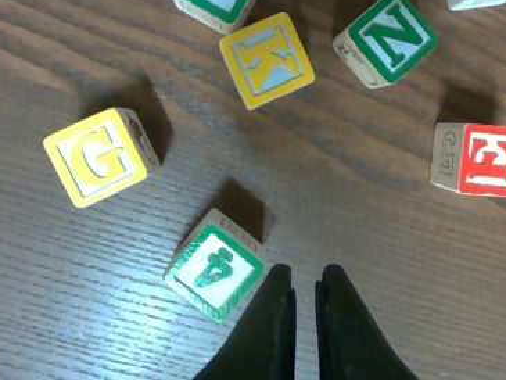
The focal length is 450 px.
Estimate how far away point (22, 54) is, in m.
0.195
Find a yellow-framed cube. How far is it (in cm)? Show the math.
Position in the image: (100, 151)
Endpoints: (86, 119), (119, 190)
Size in the image = sqrt((119 - 86)**2 + (190 - 119)**2) = 78 px
Real size ~ 2.9 cm
Depth = focal length * real size / size in the image = 450 * 2.9 / 78 = 16.7 cm
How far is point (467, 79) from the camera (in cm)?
22.2
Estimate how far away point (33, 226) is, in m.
0.197
